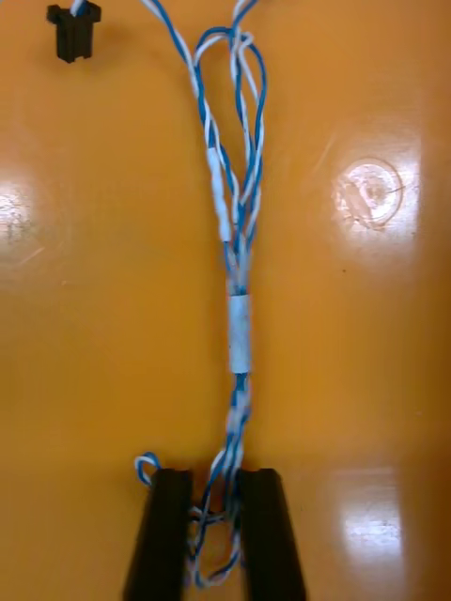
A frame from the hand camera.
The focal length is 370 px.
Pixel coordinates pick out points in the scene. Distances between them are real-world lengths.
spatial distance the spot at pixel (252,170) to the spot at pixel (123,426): 7.6 centimetres
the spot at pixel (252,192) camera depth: 9.2 centimetres
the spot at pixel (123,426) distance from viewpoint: 10.3 centimetres
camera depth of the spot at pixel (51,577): 10.7 centimetres
